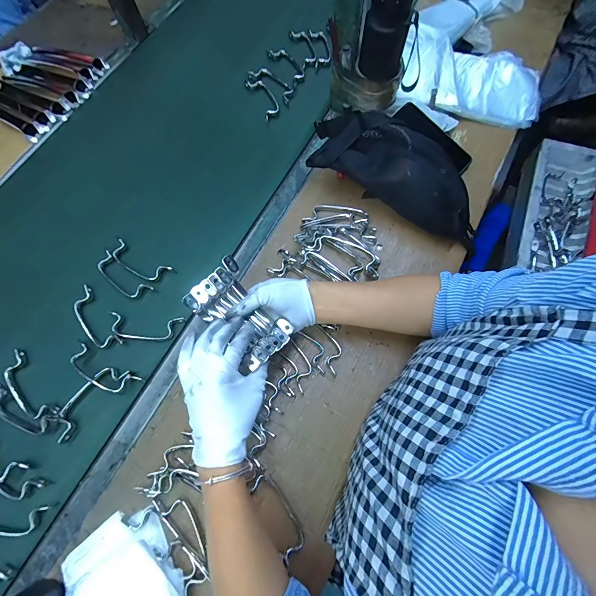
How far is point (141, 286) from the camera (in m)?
0.53
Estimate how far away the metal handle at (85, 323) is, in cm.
51.1
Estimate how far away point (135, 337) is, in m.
0.50
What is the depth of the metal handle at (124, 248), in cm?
54.8
